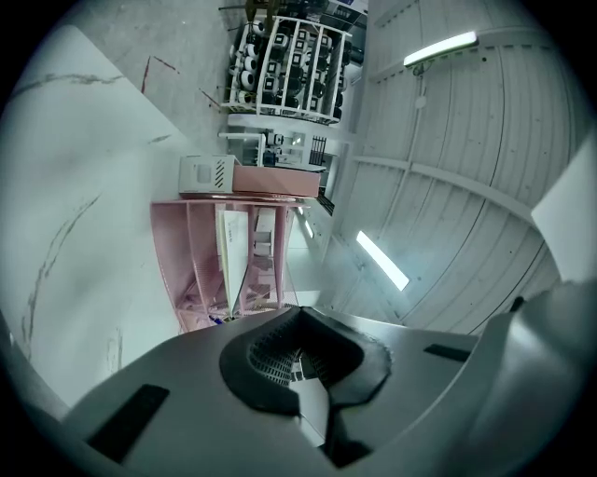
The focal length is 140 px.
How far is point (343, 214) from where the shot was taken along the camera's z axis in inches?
139.10

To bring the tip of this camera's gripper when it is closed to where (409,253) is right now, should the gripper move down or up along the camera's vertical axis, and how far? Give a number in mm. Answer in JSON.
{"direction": "down", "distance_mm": 163}

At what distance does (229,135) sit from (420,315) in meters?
3.944

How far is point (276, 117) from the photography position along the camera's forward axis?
2167 millimetres

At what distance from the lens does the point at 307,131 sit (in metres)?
2.432

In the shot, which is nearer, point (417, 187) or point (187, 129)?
point (187, 129)

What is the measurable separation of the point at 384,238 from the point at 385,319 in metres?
1.321

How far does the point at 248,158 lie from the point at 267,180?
3.244 m

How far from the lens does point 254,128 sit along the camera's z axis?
241.7cm

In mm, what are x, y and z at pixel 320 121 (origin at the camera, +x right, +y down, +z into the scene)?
(400, -2345, 2316)

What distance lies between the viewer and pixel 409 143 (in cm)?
160.7

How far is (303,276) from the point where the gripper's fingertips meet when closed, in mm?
3993

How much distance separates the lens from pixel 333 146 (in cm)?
381.4

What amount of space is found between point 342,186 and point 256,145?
7.235ft

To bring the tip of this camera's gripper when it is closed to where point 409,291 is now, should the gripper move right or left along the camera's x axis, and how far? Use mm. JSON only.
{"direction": "right", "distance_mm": 1565}

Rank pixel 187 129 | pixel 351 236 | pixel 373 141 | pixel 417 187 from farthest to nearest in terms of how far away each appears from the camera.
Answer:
pixel 351 236 > pixel 373 141 > pixel 417 187 > pixel 187 129

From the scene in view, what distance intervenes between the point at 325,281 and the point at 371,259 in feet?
5.800

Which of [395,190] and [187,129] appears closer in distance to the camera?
[187,129]

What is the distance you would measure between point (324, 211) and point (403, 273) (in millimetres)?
3327

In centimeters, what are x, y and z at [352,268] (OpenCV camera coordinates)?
(116.3, 67.2, 302.3)

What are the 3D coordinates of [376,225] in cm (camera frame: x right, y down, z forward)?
(143.0, -24.6, 245.9)

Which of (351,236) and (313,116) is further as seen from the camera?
(351,236)

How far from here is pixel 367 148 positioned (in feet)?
8.507

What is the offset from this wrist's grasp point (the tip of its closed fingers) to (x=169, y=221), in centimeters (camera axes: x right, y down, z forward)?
(-27.8, -9.0, 11.8)

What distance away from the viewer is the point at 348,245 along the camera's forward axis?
3326 mm

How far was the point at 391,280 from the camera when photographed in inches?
62.37

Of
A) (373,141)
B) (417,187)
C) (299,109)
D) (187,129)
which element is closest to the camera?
(187,129)
